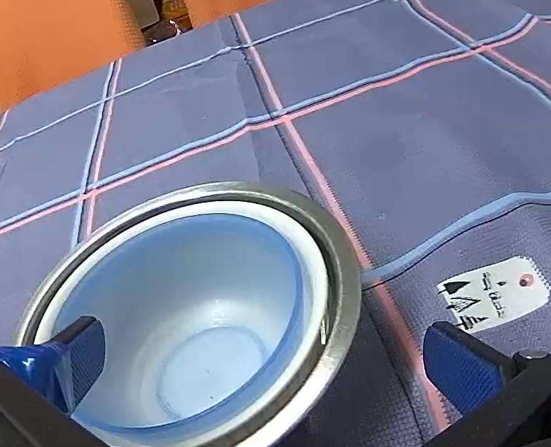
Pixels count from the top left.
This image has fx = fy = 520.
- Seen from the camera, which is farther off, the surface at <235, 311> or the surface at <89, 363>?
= surface at <235, 311>
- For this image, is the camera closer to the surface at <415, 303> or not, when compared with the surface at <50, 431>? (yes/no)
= No
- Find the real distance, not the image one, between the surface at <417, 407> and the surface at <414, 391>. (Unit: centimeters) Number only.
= 0.7
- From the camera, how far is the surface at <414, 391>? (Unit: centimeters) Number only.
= 17.5
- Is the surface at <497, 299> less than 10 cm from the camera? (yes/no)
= No
